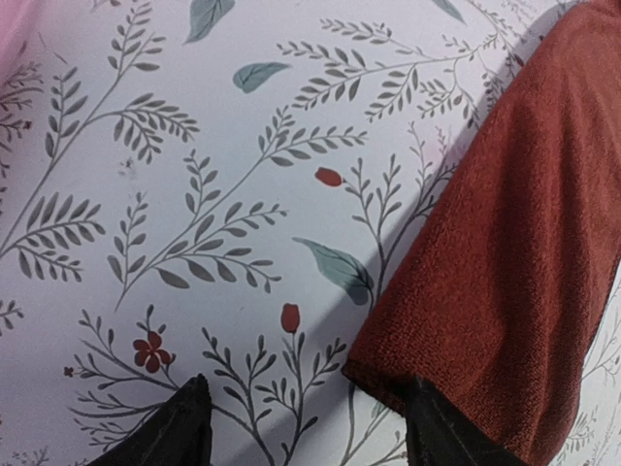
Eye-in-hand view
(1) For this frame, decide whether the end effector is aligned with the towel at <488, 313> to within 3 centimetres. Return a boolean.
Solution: false
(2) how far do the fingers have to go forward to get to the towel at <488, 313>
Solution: 0.025 metres
